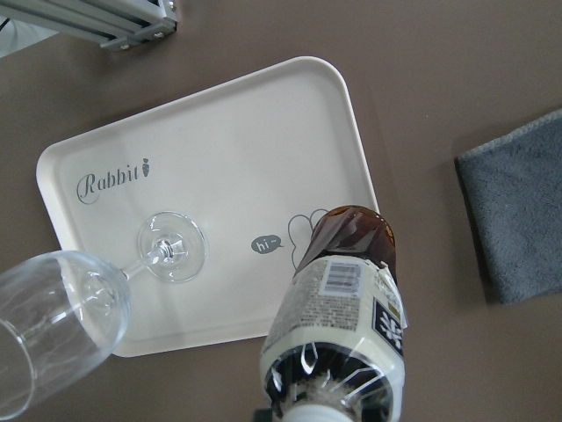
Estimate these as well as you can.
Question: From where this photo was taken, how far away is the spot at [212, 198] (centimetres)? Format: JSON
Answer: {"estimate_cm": 36.9}

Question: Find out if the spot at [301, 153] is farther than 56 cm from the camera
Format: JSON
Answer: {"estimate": false}

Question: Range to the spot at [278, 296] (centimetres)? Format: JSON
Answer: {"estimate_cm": 37.4}

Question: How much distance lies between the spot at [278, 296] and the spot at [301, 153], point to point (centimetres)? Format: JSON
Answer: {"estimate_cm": 13.3}

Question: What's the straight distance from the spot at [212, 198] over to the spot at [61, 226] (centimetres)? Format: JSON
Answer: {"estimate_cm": 16.3}

